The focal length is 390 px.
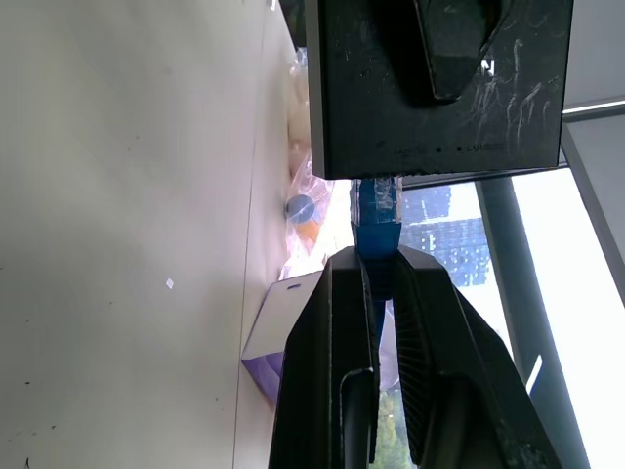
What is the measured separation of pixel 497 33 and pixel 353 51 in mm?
24

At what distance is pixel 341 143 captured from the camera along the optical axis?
0.206 ft

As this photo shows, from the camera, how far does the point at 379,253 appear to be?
0.279 feet

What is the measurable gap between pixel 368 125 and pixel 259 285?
305mm

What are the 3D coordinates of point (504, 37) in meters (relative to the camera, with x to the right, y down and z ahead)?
(0.032, -0.032, 0.062)

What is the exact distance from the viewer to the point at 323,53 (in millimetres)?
61

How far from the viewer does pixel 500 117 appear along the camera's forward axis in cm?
6.5

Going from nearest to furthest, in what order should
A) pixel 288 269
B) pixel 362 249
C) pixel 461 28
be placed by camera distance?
pixel 461 28 → pixel 362 249 → pixel 288 269

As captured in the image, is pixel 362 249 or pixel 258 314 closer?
pixel 362 249

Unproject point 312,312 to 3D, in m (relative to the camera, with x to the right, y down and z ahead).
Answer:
(0.001, 0.014, 0.070)

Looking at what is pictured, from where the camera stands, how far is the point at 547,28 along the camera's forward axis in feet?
0.209

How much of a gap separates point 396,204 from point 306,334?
3.3 centimetres

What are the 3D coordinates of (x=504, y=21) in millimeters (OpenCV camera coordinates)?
(32, -34, 61)

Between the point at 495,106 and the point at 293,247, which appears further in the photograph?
the point at 293,247

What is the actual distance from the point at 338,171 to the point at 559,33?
44 mm

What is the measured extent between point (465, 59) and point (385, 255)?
4.2cm

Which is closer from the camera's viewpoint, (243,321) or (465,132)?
(465,132)

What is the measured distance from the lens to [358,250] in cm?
8.6

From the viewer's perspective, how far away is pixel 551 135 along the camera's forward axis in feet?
0.222

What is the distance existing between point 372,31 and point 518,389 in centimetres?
6.0

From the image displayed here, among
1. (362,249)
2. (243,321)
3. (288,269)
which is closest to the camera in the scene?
(362,249)

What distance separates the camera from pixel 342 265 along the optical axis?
8.2 centimetres

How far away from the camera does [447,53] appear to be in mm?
60
